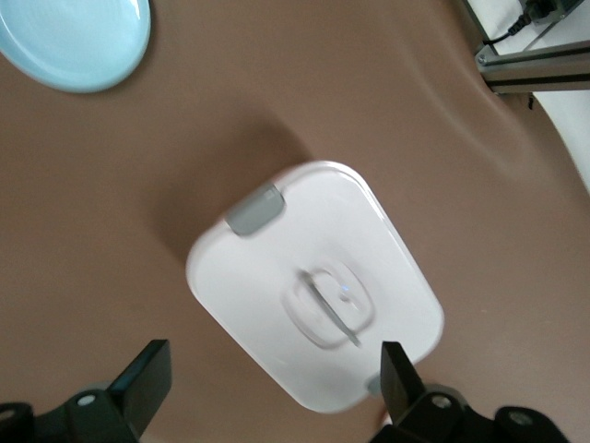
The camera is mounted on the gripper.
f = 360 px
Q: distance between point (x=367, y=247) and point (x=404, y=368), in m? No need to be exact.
around 0.31 m

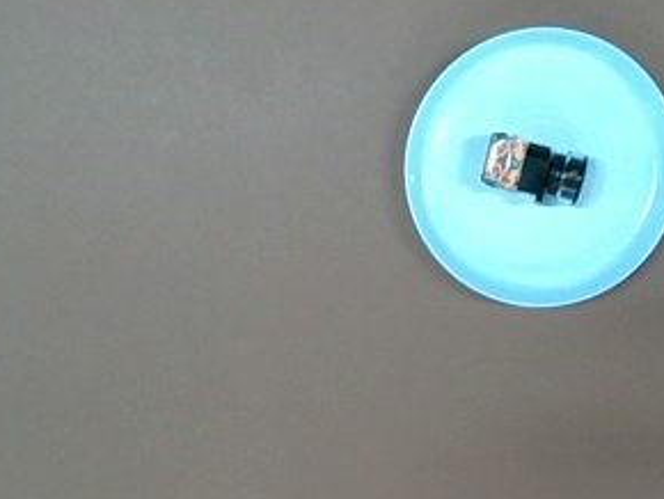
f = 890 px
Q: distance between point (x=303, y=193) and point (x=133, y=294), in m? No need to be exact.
around 0.14 m

